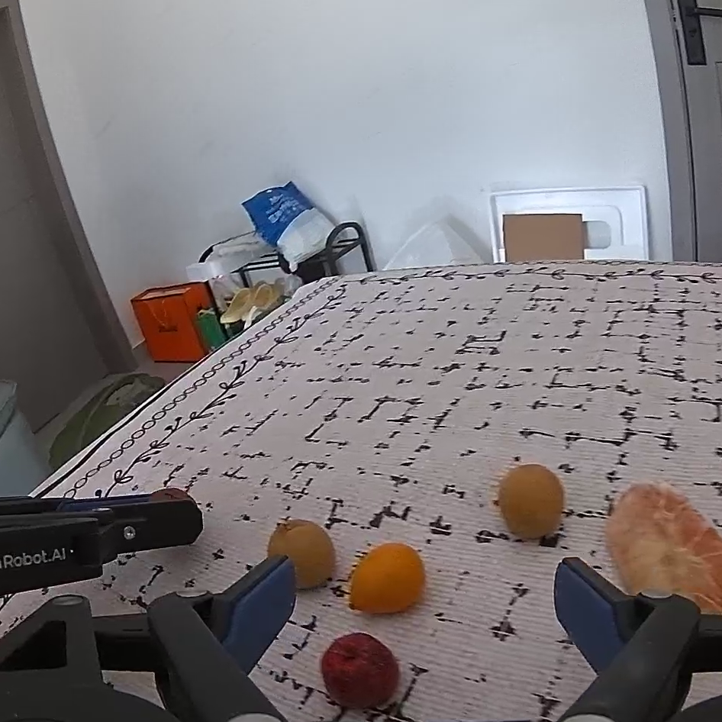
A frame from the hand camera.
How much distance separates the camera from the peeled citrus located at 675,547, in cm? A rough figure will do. It's about 17 cm away.
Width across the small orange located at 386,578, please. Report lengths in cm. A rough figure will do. 3 cm wide.
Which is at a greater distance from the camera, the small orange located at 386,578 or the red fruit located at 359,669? That's the small orange.
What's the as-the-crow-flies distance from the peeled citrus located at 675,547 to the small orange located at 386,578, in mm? About 97 mm, straight-line.
